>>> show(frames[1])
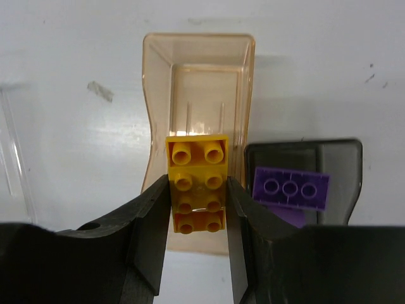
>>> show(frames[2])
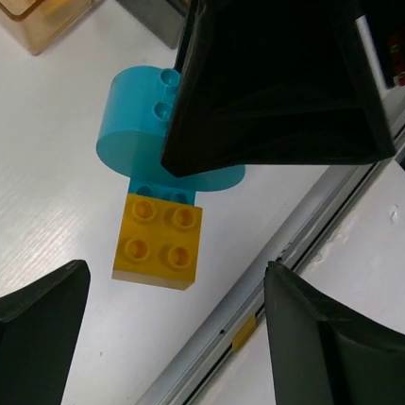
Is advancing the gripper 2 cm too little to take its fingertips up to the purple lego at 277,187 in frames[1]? Yep.
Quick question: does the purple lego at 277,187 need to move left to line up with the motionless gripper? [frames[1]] Yep.
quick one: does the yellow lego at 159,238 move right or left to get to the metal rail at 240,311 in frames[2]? right
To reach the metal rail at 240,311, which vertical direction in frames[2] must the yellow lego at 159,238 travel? down
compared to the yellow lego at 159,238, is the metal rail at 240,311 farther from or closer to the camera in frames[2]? farther
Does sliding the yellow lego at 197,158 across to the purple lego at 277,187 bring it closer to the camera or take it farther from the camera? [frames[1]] farther
